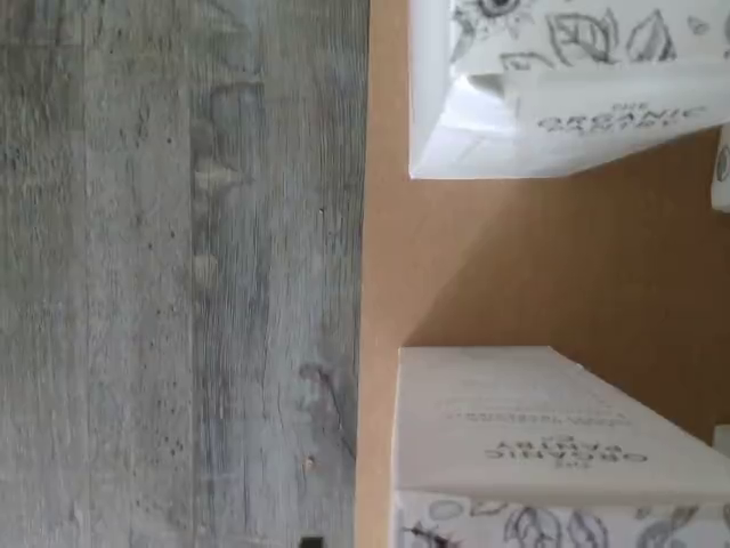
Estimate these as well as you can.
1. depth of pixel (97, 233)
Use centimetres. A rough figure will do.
36
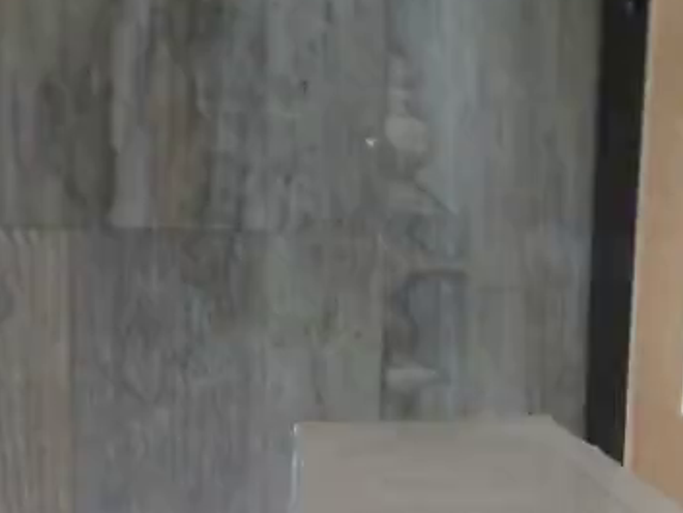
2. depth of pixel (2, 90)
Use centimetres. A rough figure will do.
52
